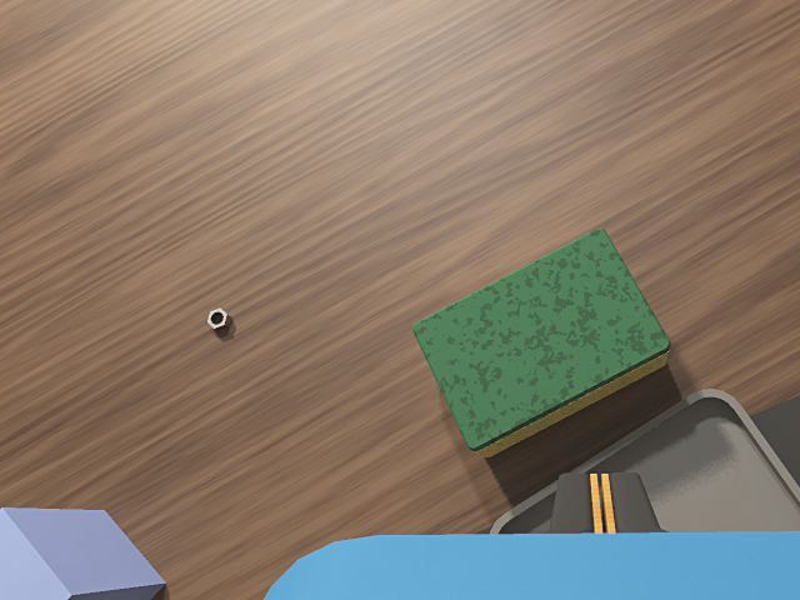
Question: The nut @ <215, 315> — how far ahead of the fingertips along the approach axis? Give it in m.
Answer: 0.234

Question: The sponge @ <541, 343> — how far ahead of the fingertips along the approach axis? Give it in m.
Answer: 0.177

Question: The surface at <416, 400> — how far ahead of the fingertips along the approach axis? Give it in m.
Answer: 0.206

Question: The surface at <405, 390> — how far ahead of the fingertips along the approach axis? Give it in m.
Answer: 0.209

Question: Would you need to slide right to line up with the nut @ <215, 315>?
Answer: No

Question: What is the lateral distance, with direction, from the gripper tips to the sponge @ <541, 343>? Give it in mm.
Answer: 16 to the left

